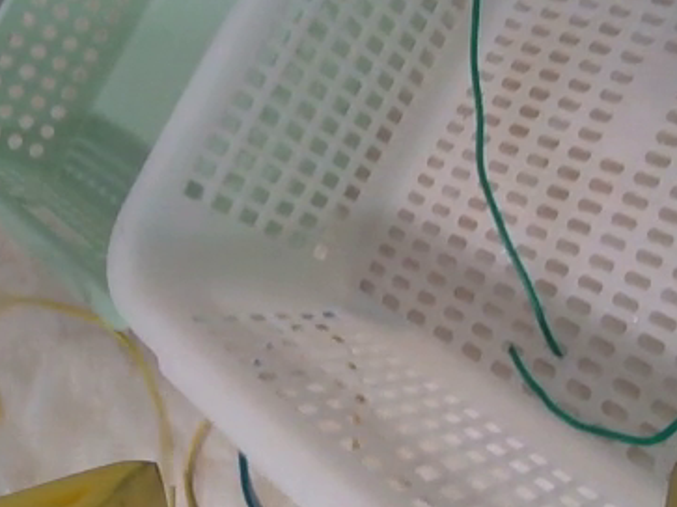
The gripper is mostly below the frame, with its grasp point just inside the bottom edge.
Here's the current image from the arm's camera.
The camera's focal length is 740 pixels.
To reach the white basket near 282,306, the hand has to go left.
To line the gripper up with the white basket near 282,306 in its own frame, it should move 0.055m to the left and 0.097m down.
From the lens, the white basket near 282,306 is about 0.313m away.
